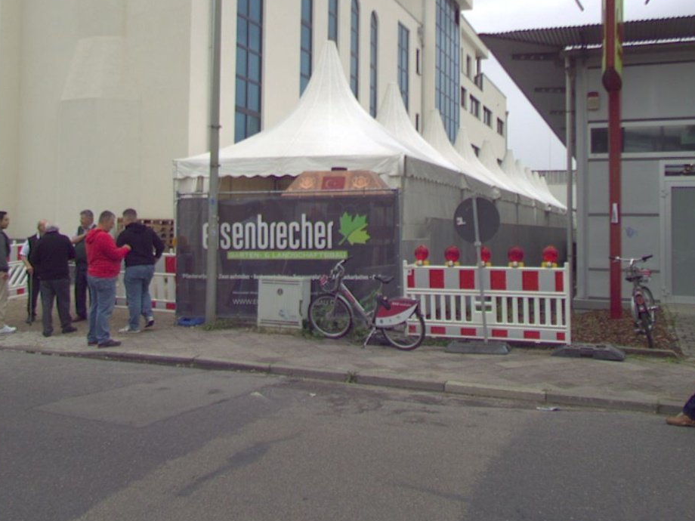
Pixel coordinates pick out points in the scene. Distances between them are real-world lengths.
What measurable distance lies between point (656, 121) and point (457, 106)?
103 feet

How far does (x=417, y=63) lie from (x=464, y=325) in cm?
2806

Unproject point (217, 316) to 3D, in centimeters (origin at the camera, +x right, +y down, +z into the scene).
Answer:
(-191, 79, 1111)

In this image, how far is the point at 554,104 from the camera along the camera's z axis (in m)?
20.3

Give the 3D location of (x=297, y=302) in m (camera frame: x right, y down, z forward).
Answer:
(-0.70, 0.55, 10.56)

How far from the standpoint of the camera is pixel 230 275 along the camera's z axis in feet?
36.8

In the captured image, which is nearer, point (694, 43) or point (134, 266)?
point (134, 266)

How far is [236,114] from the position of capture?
20.4m

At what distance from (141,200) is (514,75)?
9.42 metres

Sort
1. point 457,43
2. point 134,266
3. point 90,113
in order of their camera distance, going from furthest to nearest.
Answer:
point 457,43
point 90,113
point 134,266

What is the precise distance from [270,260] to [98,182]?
8.91 metres

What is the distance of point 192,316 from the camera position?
1126 cm

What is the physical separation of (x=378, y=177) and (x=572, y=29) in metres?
4.19

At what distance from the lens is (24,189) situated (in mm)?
19843

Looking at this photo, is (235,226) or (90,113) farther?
(90,113)

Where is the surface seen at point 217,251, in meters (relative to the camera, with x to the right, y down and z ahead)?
(-1.93, -0.13, 11.17)

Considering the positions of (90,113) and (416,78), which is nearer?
(90,113)

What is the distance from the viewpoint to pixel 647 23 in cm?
1250

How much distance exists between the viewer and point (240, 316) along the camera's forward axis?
443 inches

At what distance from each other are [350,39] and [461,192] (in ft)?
39.9

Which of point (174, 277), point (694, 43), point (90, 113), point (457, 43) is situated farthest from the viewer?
point (457, 43)

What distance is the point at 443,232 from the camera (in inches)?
614

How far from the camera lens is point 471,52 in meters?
54.0
